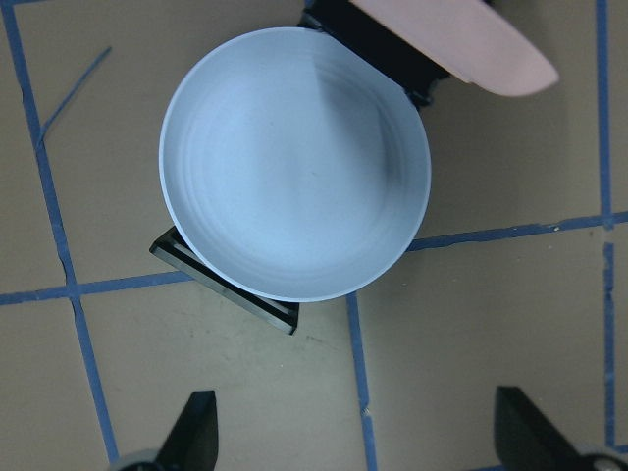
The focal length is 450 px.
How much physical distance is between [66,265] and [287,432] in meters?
0.25

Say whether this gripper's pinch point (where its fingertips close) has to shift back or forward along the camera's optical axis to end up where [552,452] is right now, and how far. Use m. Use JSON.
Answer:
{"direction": "back", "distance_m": 0.050}

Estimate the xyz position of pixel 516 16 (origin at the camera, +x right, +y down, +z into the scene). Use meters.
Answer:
(0.163, -0.180, 0.369)

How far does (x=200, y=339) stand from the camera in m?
0.40

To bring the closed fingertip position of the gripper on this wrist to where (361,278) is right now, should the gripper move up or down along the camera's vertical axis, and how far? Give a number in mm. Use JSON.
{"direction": "up", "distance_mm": 27}

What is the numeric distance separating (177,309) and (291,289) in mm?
123

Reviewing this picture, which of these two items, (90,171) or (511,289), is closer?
(90,171)

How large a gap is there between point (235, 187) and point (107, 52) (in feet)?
0.48

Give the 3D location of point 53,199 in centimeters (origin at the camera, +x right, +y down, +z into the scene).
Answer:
(-21.6, -3.1, 37.3)

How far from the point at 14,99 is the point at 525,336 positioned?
18.95 inches

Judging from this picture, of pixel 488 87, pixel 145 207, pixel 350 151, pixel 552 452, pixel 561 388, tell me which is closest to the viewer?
pixel 552 452

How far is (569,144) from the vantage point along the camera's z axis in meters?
0.39

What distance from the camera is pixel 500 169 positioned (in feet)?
1.29

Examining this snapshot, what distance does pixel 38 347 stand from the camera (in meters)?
0.40

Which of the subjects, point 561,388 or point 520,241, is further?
point 561,388

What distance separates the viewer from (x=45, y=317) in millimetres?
392

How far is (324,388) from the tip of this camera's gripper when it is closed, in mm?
271

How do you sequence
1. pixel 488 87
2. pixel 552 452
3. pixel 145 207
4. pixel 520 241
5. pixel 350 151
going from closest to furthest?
pixel 552 452
pixel 488 87
pixel 350 151
pixel 145 207
pixel 520 241

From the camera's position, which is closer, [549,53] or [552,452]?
[552,452]

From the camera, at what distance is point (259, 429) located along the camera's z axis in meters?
0.42

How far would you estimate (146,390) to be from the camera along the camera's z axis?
16.10 inches

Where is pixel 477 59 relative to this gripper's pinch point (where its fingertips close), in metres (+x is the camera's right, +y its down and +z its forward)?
(0.067, -0.145, 0.063)

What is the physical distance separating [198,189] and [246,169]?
0.04 metres

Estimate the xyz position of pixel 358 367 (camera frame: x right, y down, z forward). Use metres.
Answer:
(0.039, 0.120, 0.418)

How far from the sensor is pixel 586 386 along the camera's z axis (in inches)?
17.15

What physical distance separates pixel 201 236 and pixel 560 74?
32.2 cm

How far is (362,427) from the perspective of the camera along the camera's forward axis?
1.408ft
